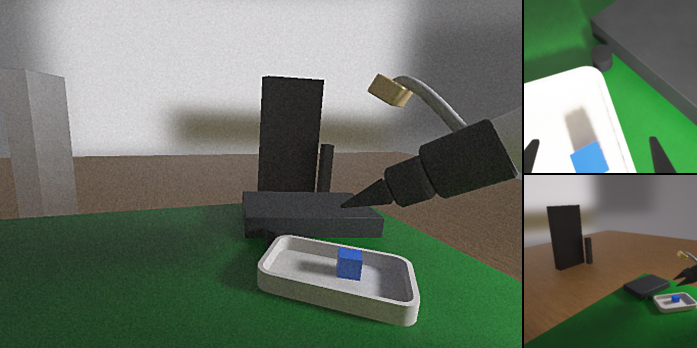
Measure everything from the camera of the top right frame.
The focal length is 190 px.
Report the depth value at the cap located at (602, 58). Use a full sentence.
The camera is separated from the cap located at (602, 58) by 23.8 centimetres.
whats closer to the camera pixel (691, 38) or the cube located at (589, 163)
Use a full sentence.
Between the cube located at (589, 163) and pixel (691, 38), the nearer to the camera turns out to be the cube located at (589, 163).
What's the camera's distance to pixel (602, 70)? Use a full sentence.
Measured from the camera, pixel (602, 70) is 25.4 centimetres away.
Determine whether pixel (624, 151) is positioned at a distance of less than 10 centimetres from the camera. Answer yes or no.
No.
Depth to pixel (610, 22), please. Use a full sentence.
Pixel (610, 22) lies at roughly 24.7 centimetres from the camera.
More than 50 centimetres between the camera and pixel (580, 64)? Answer yes or no.
No.
Where along the depth axis is pixel (637, 125), counting from the camera? Use a full sentence.
From where the picture was taken, pixel (637, 125) is about 23.0 centimetres away.
Q: distance between the cap located at (602, 58) and the cube located at (589, 163)? Use a full sentence.
The straight-line distance between the cap located at (602, 58) and the cube located at (589, 163) is 12.1 centimetres.
